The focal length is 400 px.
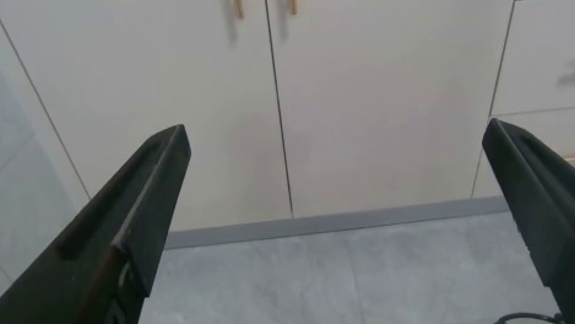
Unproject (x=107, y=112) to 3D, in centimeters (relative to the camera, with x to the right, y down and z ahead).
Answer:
(-31.5, -8.7, 71.7)

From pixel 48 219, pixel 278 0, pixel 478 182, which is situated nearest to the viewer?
pixel 278 0

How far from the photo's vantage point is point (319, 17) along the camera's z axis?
64.6 centimetres

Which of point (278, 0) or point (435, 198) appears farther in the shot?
point (435, 198)

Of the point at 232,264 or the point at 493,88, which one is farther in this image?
the point at 232,264

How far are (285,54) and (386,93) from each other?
206 millimetres

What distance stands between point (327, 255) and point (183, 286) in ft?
1.12

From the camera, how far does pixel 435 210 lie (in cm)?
99.3

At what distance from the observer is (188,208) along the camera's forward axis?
2.862 ft

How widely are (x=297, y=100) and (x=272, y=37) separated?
0.13 m

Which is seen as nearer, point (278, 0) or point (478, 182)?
point (278, 0)

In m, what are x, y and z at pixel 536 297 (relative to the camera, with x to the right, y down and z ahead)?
(0.546, 0.298, 0.850)

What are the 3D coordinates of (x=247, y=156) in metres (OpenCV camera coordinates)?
(-0.080, -0.011, 0.805)

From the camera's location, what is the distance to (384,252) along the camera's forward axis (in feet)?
3.14

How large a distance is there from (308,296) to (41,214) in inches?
21.63

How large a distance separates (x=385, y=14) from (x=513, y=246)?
0.66 metres

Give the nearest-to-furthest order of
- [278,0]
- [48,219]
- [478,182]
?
[278,0], [48,219], [478,182]

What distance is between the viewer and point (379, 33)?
66.8 cm

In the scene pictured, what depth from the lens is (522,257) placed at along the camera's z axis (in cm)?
91.6

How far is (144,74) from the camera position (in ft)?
2.23

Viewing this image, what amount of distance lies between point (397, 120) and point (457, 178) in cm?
22.8

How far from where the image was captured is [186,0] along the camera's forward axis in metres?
0.62

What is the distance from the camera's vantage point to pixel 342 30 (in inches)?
26.05
